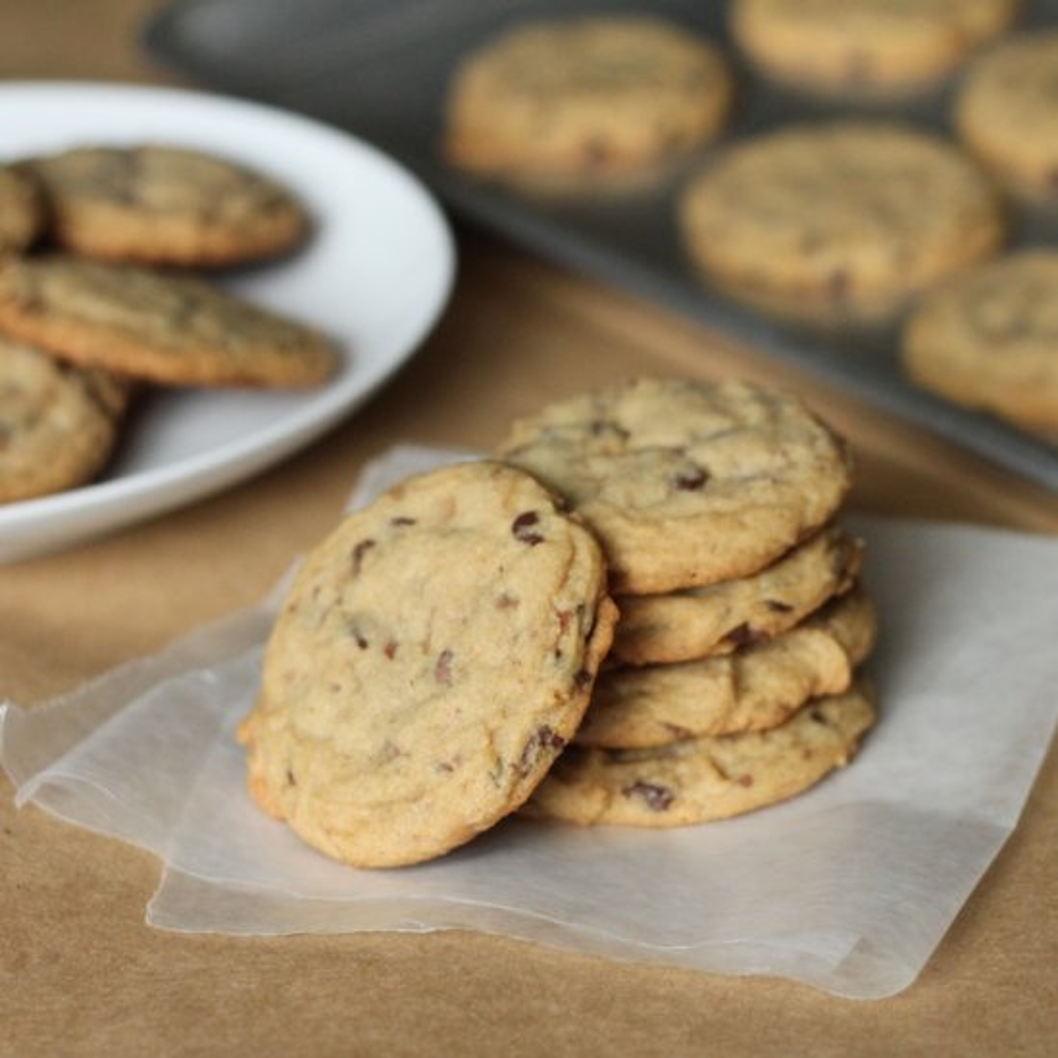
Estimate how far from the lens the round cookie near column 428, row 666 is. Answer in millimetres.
477mm
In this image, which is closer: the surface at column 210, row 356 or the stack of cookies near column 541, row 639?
the stack of cookies near column 541, row 639
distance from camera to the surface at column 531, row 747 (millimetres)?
461mm
